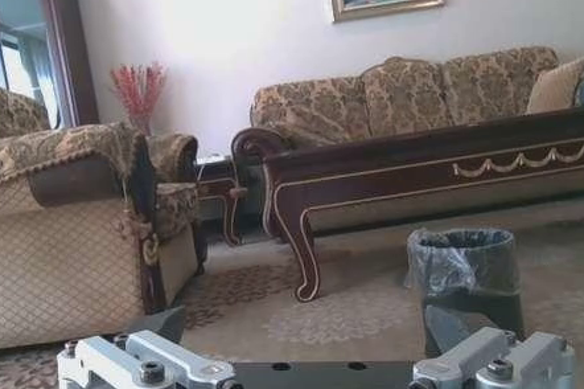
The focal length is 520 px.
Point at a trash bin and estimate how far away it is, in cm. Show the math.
Pixel: (465, 270)
Endpoints: (421, 293), (518, 282)
Apparent span = sqrt((518 - 421)^2 + (293 - 282)^2) = 98 px
Real span ≈ 19.9 cm
Depth = focal length * real span / apparent span = 520 * 19.9 / 98 = 105.6 cm
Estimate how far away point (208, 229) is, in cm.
357.3
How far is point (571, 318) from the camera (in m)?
1.272
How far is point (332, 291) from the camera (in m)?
1.830
